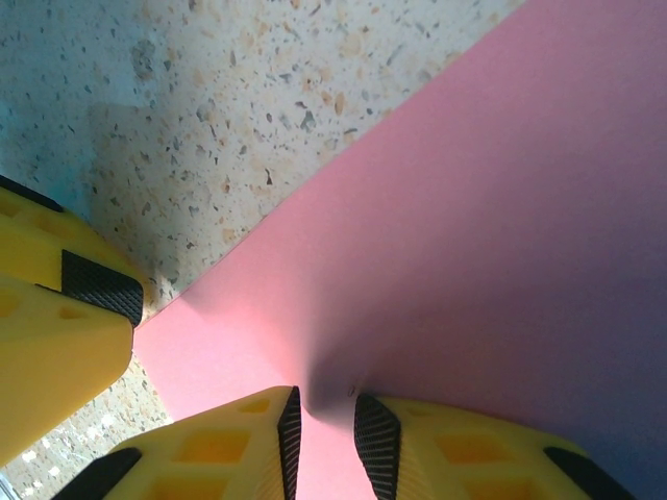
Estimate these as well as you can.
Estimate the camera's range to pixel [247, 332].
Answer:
about 102 millimeters
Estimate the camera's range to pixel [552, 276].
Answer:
about 63 millimeters
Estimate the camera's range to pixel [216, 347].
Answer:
about 110 millimeters
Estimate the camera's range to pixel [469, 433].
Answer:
about 69 millimeters
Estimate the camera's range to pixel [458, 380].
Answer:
about 76 millimeters
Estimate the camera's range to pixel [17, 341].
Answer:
about 70 millimeters
